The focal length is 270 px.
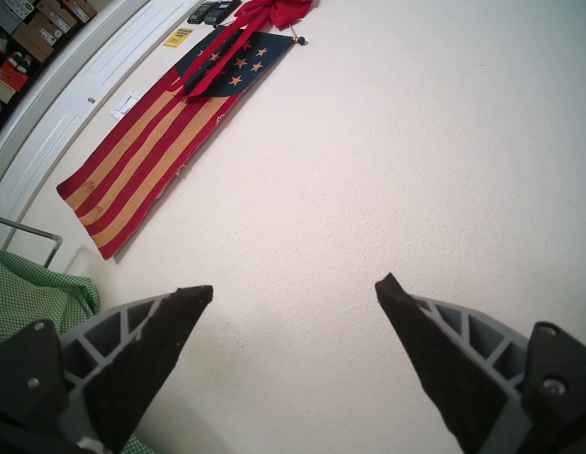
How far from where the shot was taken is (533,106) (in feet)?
1.389

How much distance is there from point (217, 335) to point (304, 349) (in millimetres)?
155

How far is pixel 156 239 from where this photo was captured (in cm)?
56.1

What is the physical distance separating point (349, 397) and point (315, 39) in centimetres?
77.9

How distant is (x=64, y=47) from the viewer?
4.358 ft

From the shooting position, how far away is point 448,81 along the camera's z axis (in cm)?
49.4

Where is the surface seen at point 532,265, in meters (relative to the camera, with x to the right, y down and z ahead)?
(0.354, 0.059, 0.347)

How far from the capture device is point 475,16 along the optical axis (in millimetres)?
537

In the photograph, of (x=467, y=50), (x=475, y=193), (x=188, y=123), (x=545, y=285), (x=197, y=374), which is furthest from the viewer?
(x=188, y=123)

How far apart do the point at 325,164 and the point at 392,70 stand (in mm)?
269

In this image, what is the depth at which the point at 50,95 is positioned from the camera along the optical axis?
1.231 m

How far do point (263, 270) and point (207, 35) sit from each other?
789 millimetres

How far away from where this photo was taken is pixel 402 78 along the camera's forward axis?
52.6 cm

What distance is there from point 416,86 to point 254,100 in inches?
14.22

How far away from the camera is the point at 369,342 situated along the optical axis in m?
0.382

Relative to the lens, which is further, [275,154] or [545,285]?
[275,154]

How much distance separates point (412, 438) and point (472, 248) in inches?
11.21

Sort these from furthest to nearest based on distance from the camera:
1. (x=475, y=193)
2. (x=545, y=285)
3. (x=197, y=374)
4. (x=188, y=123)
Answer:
(x=188, y=123)
(x=197, y=374)
(x=475, y=193)
(x=545, y=285)

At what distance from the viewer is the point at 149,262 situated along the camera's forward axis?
545 millimetres

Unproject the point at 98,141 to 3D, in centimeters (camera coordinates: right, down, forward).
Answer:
(-61.4, -26.6, 76.9)

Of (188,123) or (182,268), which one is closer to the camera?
(182,268)

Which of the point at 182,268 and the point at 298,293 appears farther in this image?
the point at 182,268

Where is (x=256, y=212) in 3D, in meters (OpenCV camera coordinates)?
(-0.070, -0.028, 0.513)
